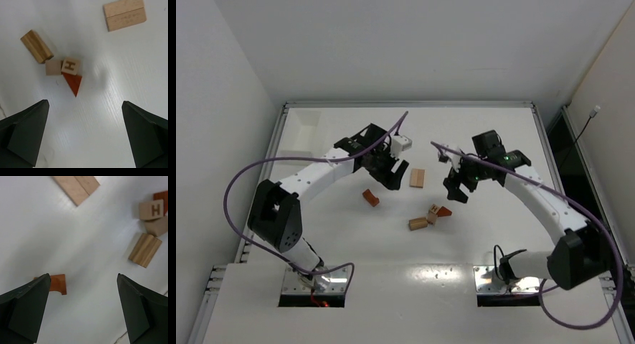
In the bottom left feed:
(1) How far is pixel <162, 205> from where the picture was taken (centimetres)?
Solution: Maybe 22.9 centimetres.
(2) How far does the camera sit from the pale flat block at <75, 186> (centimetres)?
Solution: About 21.6 centimetres.
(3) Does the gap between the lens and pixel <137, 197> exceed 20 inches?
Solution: No.
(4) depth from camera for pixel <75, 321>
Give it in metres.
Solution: 0.308 metres or so.
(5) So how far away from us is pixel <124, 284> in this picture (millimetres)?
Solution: 118 millimetres, roughly.
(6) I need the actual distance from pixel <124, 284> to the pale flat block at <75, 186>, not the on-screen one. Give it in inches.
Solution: Close to 6.9 inches.
